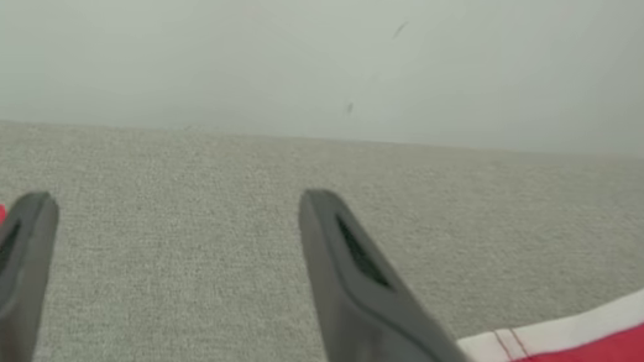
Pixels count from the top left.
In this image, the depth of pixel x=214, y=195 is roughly 12.3 in.
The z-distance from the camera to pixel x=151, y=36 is 22.9 in.
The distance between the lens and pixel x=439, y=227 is 13.0 in.
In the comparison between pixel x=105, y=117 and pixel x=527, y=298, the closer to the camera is pixel x=527, y=298.
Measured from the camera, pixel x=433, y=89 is 27.9 in away.
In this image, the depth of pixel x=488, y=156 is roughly 17.4 in.
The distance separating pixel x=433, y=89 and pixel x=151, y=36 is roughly 12.3 in.
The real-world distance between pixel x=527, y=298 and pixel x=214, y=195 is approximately 5.8 in.
